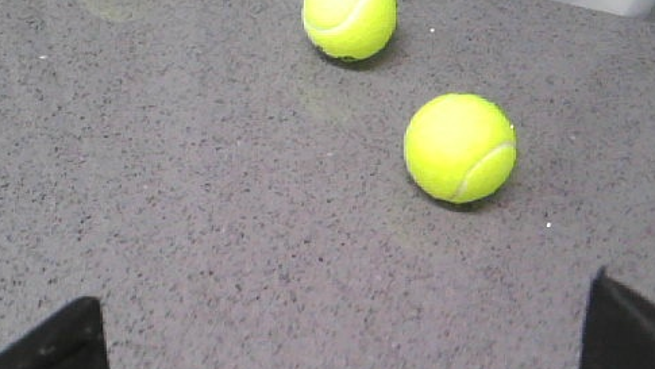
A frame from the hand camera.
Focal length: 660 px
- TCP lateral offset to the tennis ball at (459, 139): right 68 millimeters
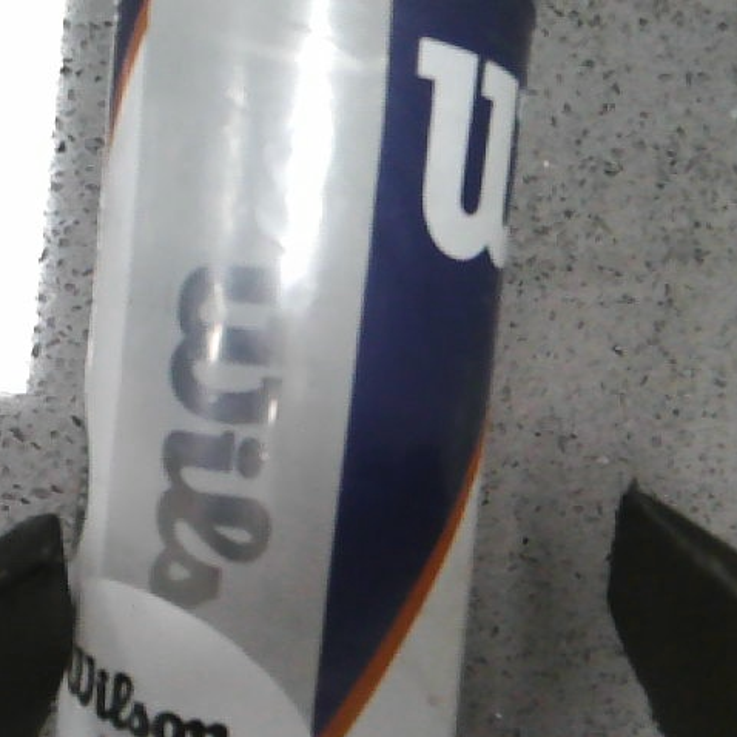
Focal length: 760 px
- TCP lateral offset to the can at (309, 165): left 5 millimeters
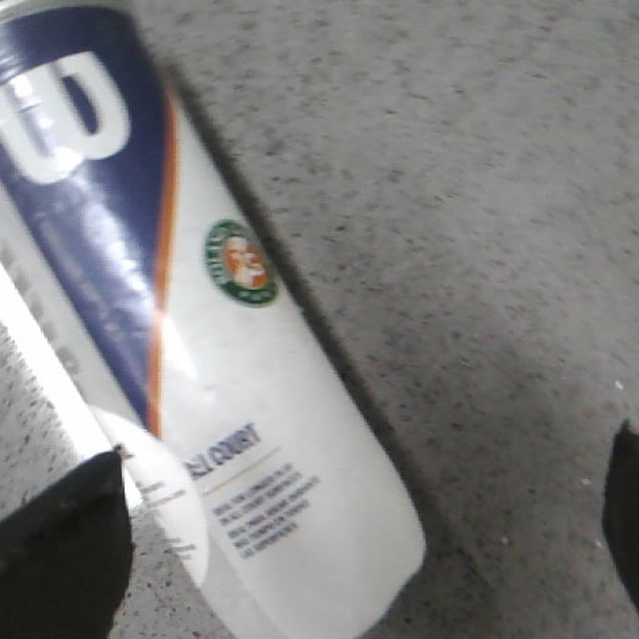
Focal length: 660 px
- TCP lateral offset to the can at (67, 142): left 77 millimeters
